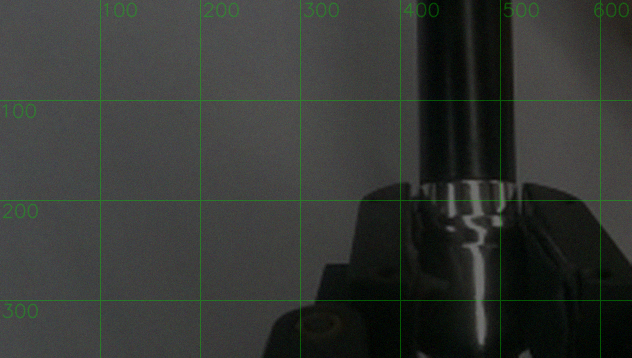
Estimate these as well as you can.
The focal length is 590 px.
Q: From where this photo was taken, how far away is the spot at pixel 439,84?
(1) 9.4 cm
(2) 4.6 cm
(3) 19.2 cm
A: (1) 9.4 cm
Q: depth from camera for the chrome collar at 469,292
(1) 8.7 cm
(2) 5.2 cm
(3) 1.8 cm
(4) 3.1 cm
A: (1) 8.7 cm
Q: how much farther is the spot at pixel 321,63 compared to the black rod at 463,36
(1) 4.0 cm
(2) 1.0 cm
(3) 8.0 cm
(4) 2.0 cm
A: (3) 8.0 cm
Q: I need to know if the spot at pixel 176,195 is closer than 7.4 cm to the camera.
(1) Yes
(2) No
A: (2) No
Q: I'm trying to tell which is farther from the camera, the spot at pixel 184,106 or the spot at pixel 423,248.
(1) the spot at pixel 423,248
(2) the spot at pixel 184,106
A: (2) the spot at pixel 184,106
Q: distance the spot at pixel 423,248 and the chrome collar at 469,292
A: 1.0 cm.
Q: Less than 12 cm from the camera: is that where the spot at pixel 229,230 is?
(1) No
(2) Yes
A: (1) No
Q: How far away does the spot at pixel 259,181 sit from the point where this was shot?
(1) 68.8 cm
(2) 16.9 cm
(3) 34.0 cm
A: (2) 16.9 cm
